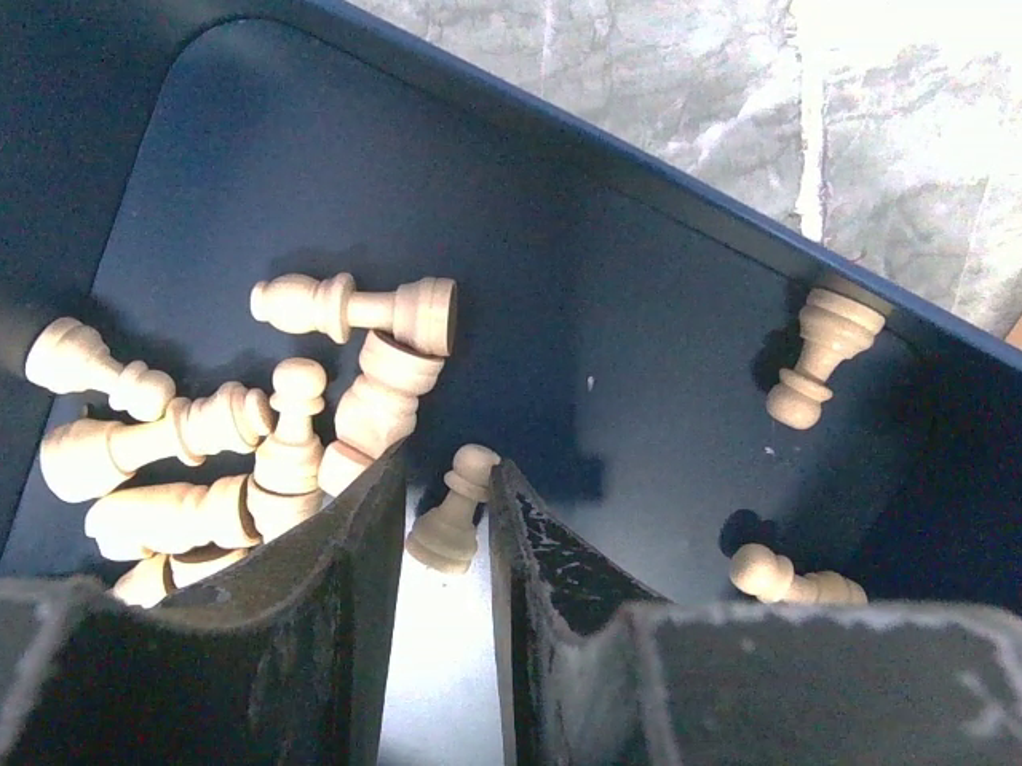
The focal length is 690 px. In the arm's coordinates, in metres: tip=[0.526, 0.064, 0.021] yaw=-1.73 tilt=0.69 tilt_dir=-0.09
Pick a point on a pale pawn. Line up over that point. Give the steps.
Pale pawn: at (69, 363)
Going straight down, the gripper lands at: (446, 467)
Gap right in the picture ≈ -0.079 m
Gap up in the picture ≈ 0.023 m
Picture right, in the arm's axes = (cos(yaw), sin(yaw)) = (cos(-1.73), sin(-1.73)) = (-0.159, -0.987)
Picture up, in the arm's axes = (-sin(yaw), cos(yaw)) = (0.987, -0.159)
Move = gap right × picture right + gap up × picture up = -0.079 × (-0.159, -0.987) + 0.023 × (0.987, -0.159) = (0.035, 0.074) m
Goal = tip + move = (0.526, 0.064) + (0.035, 0.074) = (0.561, 0.138) m
Distance to move = √(0.035² + 0.074²) = 0.082 m
Lined up already (within 0.02 m)? 0.082 ≥ 0.02, so no
